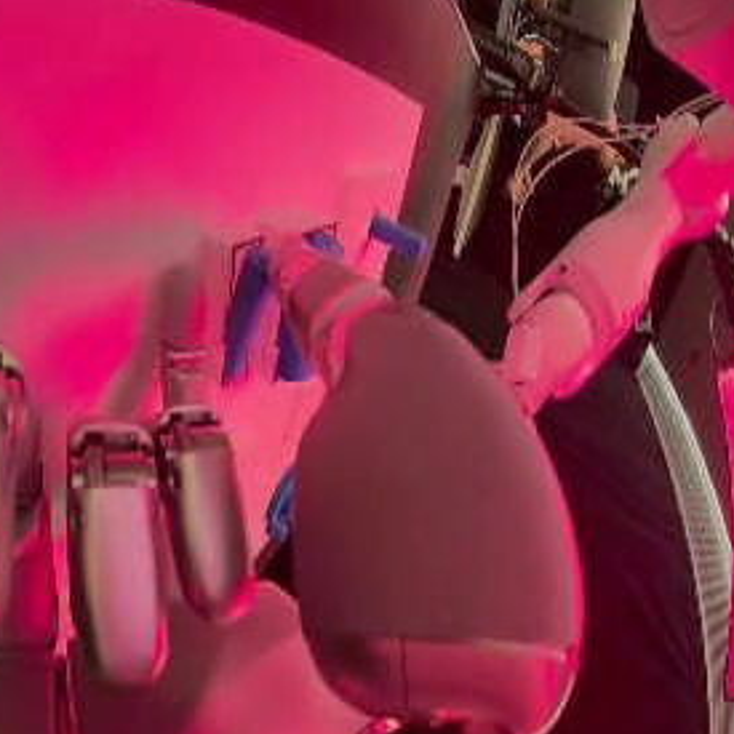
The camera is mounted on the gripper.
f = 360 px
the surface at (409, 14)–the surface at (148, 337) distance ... 26.3 centimeters
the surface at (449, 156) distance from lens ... 54.8 centimeters
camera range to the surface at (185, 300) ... 12.2 centimeters
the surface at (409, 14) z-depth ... 22.8 centimeters
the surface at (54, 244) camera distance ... 6.5 centimeters
